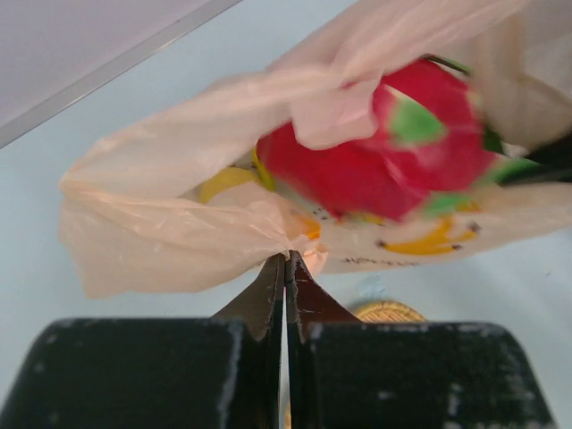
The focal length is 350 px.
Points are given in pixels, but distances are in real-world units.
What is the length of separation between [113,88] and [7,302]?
0.879ft

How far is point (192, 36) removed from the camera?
45.7 cm

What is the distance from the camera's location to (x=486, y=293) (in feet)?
1.353

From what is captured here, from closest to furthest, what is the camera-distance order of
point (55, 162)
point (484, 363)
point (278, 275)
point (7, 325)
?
point (484, 363), point (278, 275), point (7, 325), point (55, 162)

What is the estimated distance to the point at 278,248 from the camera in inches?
5.72

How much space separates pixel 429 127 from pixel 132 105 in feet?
1.269

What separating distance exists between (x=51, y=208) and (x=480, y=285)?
0.505 m

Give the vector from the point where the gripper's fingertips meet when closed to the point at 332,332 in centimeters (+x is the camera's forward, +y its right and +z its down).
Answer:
(-11.6, 0.6, -0.6)

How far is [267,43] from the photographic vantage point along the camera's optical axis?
0.467 metres

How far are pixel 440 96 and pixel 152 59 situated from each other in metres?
0.408

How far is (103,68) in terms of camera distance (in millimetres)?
429

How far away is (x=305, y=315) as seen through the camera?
0.081 m

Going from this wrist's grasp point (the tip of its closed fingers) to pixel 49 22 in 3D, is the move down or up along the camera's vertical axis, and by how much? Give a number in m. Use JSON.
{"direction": "up", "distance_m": 0.211}

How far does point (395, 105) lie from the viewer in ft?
0.458

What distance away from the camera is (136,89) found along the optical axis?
429 millimetres

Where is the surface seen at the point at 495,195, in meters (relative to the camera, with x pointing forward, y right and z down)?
(0.207, 0.123, -0.011)

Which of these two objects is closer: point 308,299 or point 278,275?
point 308,299

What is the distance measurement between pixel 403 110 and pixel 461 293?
1.112ft

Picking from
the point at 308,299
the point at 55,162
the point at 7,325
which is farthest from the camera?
the point at 55,162

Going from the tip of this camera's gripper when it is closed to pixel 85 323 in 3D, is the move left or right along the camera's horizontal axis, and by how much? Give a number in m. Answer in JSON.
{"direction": "left", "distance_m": 0.018}

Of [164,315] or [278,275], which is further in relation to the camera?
[164,315]

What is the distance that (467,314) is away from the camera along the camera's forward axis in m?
0.404

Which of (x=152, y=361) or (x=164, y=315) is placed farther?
(x=164, y=315)

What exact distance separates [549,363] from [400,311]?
0.196 metres

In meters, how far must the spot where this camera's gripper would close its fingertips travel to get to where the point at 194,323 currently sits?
0.116

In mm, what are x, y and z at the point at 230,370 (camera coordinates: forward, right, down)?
(32, -6, 14)

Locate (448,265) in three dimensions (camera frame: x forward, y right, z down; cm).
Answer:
(41.5, 18.9, 6.2)
